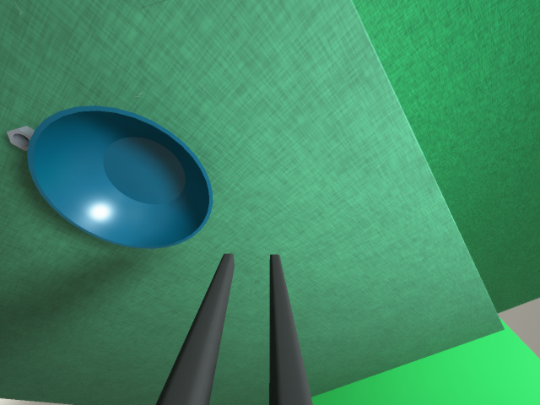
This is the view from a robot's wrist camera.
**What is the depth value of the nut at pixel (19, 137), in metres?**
0.166

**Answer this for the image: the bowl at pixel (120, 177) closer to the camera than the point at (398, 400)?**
Yes.

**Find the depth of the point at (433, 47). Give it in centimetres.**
96.9

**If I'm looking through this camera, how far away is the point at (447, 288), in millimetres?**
379

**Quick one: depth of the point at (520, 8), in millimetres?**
917

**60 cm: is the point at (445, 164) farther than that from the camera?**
Yes.

